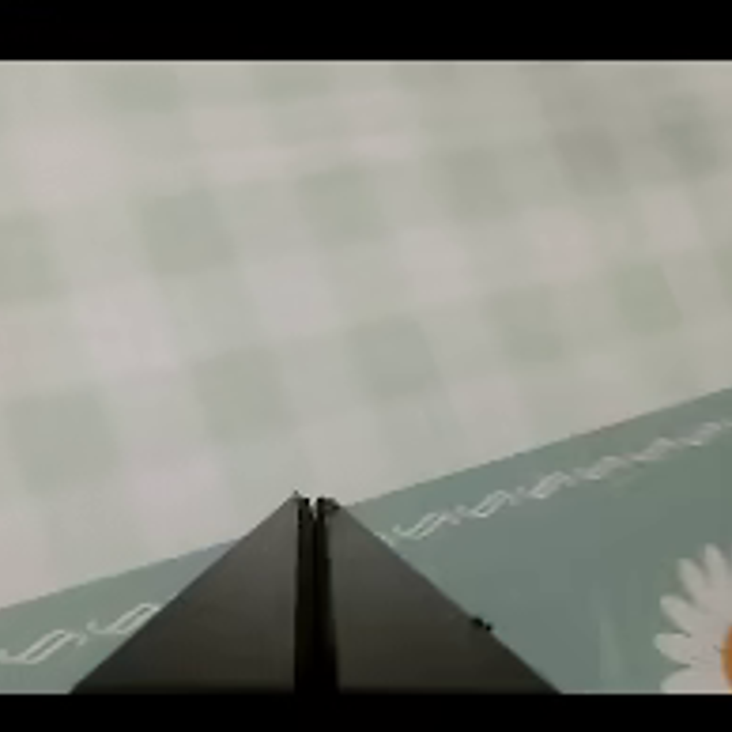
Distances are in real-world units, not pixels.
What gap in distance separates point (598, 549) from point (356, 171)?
210mm

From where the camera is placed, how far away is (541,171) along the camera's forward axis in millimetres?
457

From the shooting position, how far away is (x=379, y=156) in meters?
0.423

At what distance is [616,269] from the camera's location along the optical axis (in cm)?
46.9

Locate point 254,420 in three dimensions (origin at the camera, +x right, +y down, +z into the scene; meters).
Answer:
(-0.047, 0.023, 0.378)

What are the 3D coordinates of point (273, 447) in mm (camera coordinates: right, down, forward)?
(-39, 34, 379)

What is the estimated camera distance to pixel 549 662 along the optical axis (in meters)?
0.410

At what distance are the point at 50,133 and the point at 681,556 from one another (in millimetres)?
349

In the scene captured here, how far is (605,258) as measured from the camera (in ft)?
1.534

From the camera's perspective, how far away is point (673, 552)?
448 mm

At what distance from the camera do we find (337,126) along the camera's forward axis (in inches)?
16.43

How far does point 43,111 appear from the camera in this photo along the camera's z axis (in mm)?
365

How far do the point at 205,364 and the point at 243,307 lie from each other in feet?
0.098

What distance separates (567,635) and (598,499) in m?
0.066

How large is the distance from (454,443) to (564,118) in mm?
181

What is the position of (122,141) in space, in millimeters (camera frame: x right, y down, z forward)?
(-101, -93, 376)

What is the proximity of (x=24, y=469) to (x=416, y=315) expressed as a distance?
0.183 metres

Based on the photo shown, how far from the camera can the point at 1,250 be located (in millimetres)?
350
